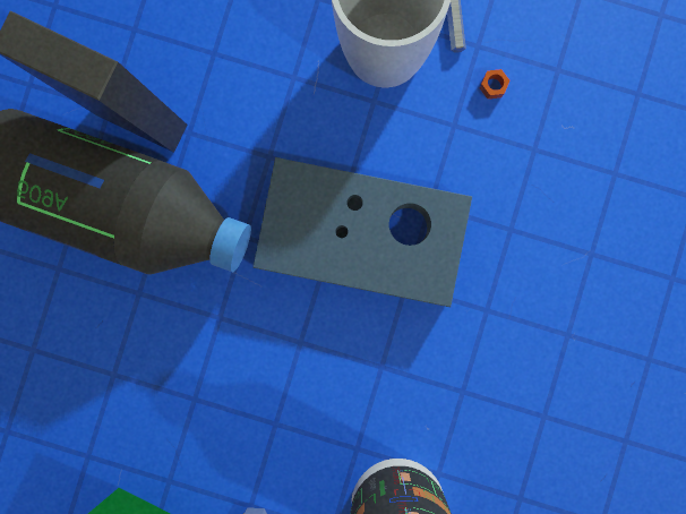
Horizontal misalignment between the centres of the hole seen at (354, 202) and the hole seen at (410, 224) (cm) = 4
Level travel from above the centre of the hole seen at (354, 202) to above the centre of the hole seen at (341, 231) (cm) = 2
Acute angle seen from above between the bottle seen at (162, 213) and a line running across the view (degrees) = 20
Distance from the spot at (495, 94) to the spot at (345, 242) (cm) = 14
